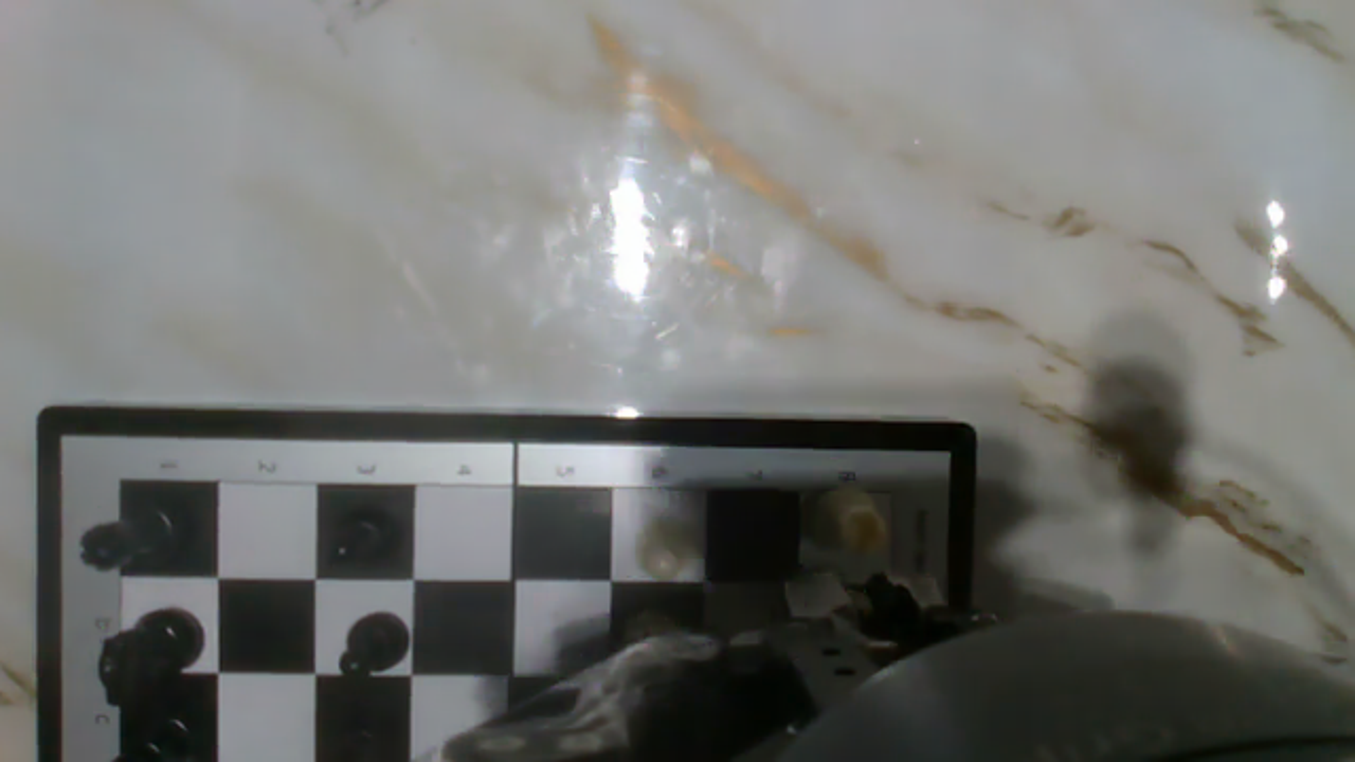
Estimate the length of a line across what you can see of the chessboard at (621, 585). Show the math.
Real size ~ 21.8 cm
Endpoints: (41, 585), (968, 585)
Size in pixels = 968 - 41 = 927 px
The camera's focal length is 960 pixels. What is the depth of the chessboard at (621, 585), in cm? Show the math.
Depth = focal length * real size / size in pixels = 960 * 21.8 / 927 = 22.6 cm
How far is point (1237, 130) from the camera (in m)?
0.244
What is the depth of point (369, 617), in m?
0.225
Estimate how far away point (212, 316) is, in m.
0.235
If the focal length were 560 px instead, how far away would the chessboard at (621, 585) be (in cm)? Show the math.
Depth = focal length * real size / size in pixels = 560 * 21.8 / 927 = 13.2 cm
